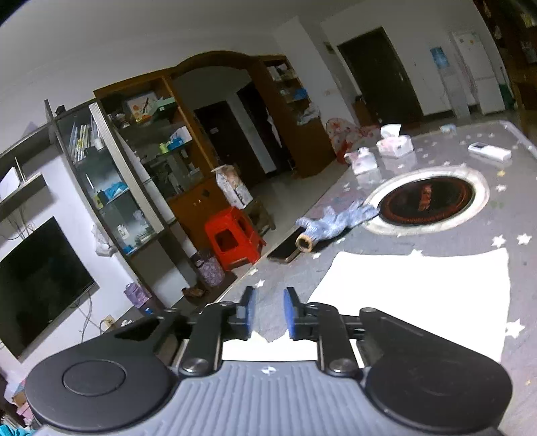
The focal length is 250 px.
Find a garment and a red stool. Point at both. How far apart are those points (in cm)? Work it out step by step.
Garment: pixel (420, 295), depth ≈ 26.1 cm
Red stool: pixel (233, 236), depth ≈ 212.6 cm
Offset across the image ≈ 48.5 cm
Depth offset = 212.6 - 26.1 = 186.5 cm
Straight-line distance = √(offset across the image² + depth offset²) = √(48.5² + 186.5²) = 192.7 cm
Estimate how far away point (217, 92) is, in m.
4.278
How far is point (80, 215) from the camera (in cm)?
151.6
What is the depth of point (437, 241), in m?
0.328
